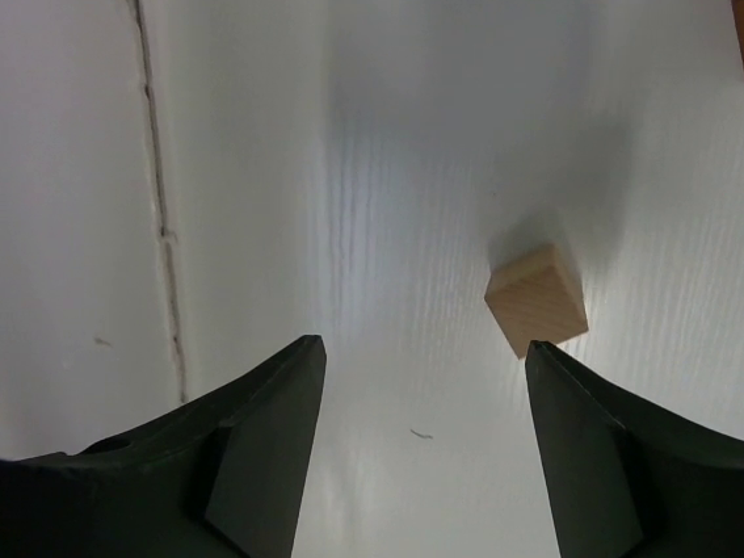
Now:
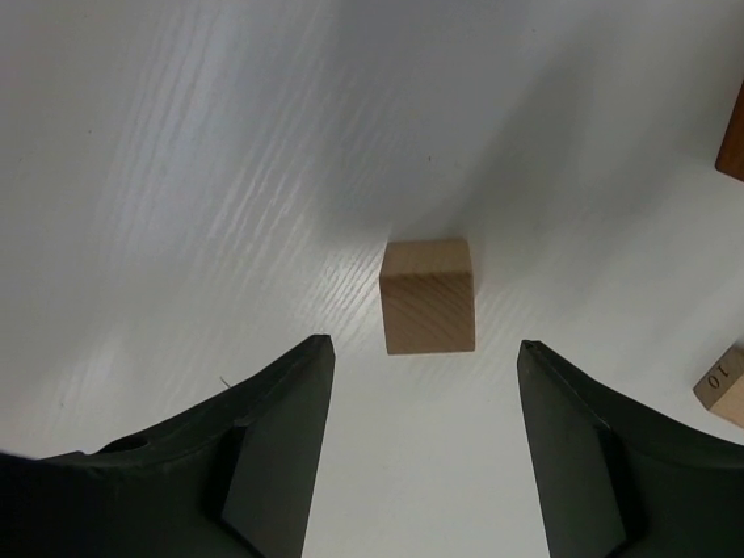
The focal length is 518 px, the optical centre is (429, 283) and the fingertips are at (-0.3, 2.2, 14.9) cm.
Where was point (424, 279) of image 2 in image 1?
[518, 285]
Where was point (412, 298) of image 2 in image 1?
[515, 304]
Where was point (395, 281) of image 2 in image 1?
[497, 295]
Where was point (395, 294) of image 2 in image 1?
[501, 306]
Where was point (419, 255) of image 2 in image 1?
[514, 267]
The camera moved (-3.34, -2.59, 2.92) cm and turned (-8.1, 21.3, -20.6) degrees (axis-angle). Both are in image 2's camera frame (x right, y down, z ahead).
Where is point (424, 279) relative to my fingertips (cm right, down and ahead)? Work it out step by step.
Match in image 1: (518, 285)
Lens distortion: small
With the camera's turn undone = (518, 285) rotated by (8.1, -21.3, 20.6) degrees = (334, 209)
Shift in x = 334 - 424 = -90 px
Pixels from centre = 334 - 429 = -95 px
Depth = (focal length * move right - pixels from centre * move ahead) / shift = (518 * (-3.34) - (-95) * 2.92) / (-90) = (-1730.12 - (-277.4)) / (-90) = -1452.72 / (-90) = 16.1 cm
Right of the camera = (x - centre x) * depth / focal length = (424 - 429) * 16.1 / 518 = -0.2 cm
Down from the camera = (y - centre y) * depth / focal length = (279 - 283) * 16.1 / 518 = -0.1 cm
From the fingertips = (right, down, depth) - fingertips = (-0.2, -0.1, 16.1) - (-0.3, 2.2, 14.9) = (0.1, -2.3, 1.2) cm
Between the fingers? no
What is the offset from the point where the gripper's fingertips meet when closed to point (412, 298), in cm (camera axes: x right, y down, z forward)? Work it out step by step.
Match in image 1: (515, 304)
Lens distortion: small
With the camera's turn undone = (515, 304) rotated by (8.1, -21.3, 20.6) degrees = (324, 225)
Shift in x = 324 - 412 = -88 px
Pixels from centre = 324 - 429 = -105 px
Depth = (focal length * move right - pixels from centre * move ahead) / shift = (518 * (-3.34) - (-105) * 2.92) / (-88) = (-1730.12 - (-306.6)) / (-88) = -1423.52 / (-88) = 16.2 cm
Right of the camera = (x - centre x) * depth / focal length = (412 - 429) * 16.2 / 518 = -0.5 cm
Down from the camera = (y - centre y) * depth / focal length = (298 - 283) * 16.2 / 518 = 0.5 cm
From the fingertips = (right, down, depth) - fingertips = (-0.5, 0.5, 16.2) - (-0.3, 2.2, 14.9) = (-0.2, -1.7, 1.3) cm
Between the fingers? no
